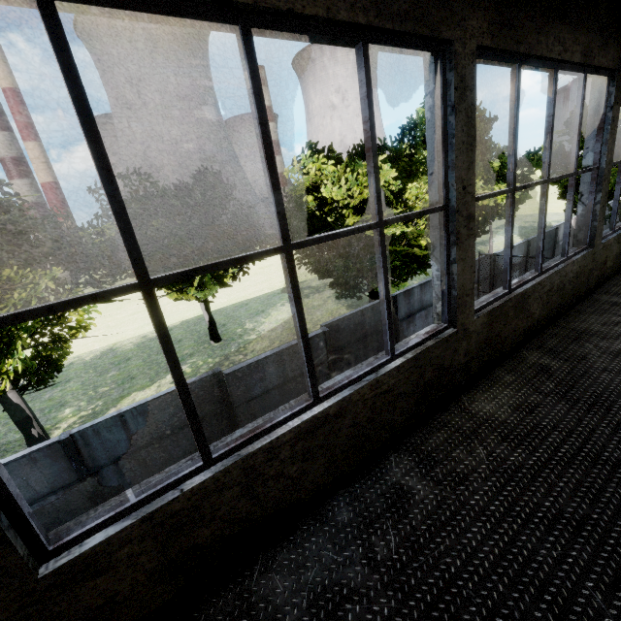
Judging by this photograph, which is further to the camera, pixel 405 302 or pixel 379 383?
pixel 405 302

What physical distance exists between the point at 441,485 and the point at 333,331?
6091 mm

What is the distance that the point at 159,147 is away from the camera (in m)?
59.0

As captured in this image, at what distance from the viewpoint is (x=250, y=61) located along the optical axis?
1798 millimetres

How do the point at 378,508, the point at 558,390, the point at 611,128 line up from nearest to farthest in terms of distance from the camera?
the point at 378,508, the point at 558,390, the point at 611,128

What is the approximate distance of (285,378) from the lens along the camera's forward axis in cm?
788

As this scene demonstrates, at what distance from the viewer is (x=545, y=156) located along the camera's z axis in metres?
4.07

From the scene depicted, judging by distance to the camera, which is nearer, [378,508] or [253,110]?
[253,110]

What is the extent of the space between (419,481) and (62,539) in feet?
8.56

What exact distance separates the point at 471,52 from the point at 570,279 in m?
4.08

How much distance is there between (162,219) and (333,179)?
8882 mm

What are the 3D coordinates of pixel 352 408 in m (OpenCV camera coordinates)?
(0.37, 0.87, 2.73)

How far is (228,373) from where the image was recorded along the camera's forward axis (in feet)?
22.7

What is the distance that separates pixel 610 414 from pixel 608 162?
4367mm

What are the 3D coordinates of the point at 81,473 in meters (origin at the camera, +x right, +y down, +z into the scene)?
(-4.30, 3.05, 5.82)

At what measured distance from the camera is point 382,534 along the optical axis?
7.96 feet

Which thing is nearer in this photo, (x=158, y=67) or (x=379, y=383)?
(x=379, y=383)

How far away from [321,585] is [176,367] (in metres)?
1.84

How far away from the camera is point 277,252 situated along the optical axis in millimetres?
2123

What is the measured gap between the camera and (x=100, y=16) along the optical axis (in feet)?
5.15

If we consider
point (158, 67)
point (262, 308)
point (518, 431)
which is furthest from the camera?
point (158, 67)

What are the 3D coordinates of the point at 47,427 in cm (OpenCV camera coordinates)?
(-1102, 489, 1298)

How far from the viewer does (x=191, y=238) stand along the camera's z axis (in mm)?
15773
